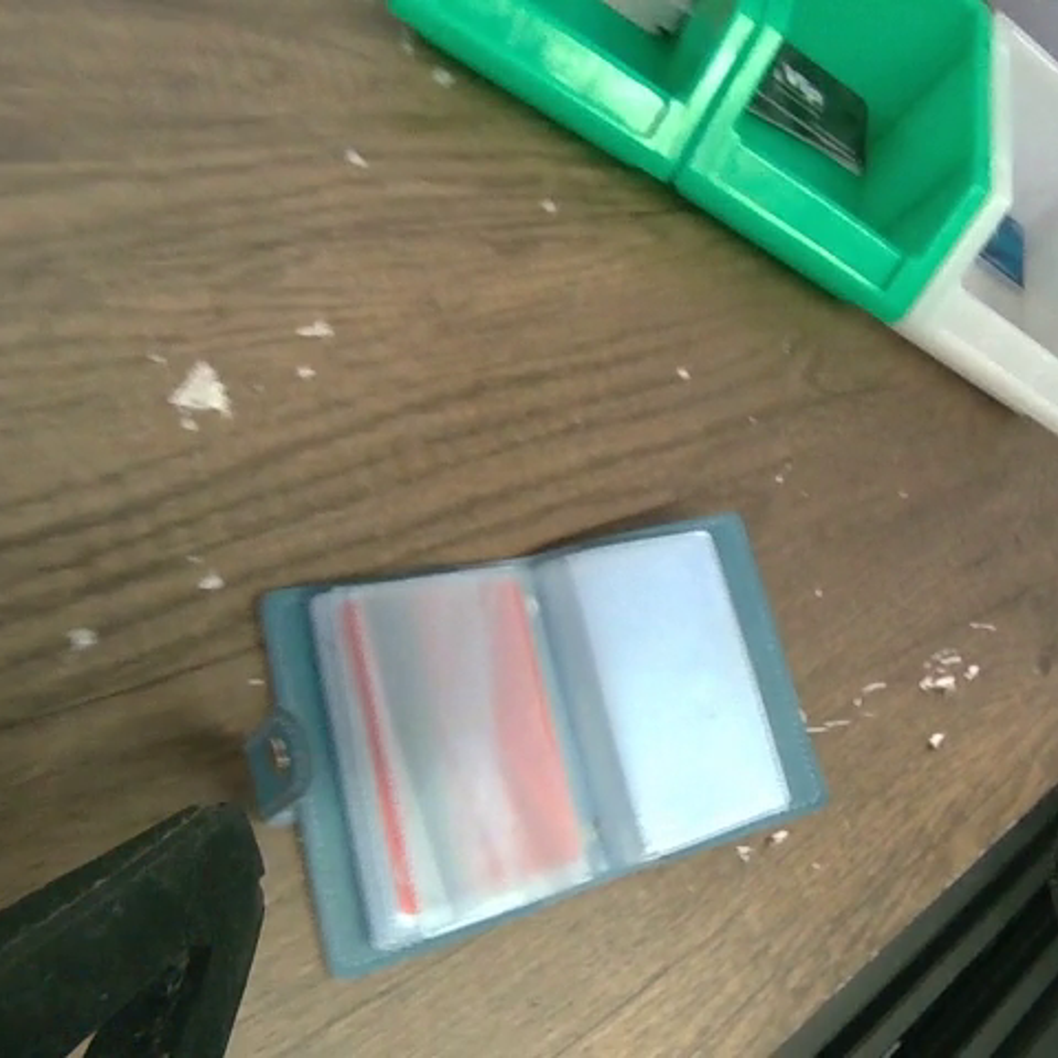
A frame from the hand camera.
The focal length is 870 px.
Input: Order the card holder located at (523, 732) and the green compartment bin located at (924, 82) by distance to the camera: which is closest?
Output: the card holder
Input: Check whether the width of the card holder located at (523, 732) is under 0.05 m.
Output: no
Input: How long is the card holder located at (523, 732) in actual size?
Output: 16.4 cm
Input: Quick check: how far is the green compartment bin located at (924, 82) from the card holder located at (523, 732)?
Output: 39.6 cm
